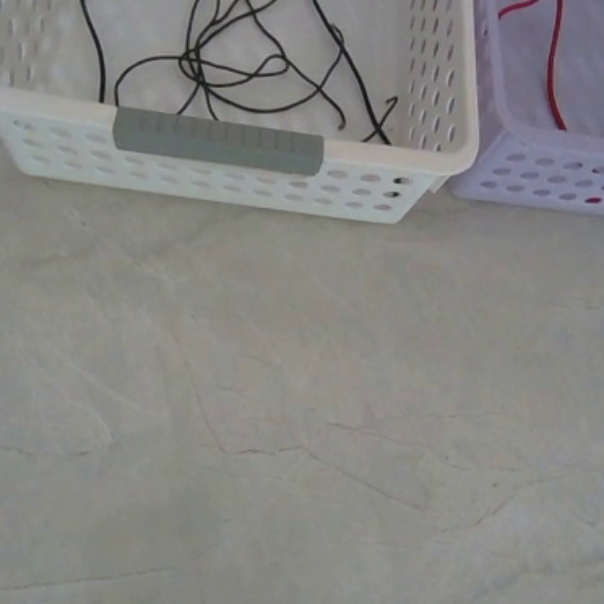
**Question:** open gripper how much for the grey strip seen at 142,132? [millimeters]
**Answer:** 16 mm, roughly.

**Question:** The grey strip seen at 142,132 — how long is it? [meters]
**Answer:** About 0.079 m, I think.

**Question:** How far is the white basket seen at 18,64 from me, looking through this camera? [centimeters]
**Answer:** Around 29.3 cm.

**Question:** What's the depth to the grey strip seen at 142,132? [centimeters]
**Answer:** It's roughly 23.7 cm from the lens.

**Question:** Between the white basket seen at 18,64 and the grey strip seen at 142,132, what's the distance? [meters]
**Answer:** Around 0.100 m, point to point.

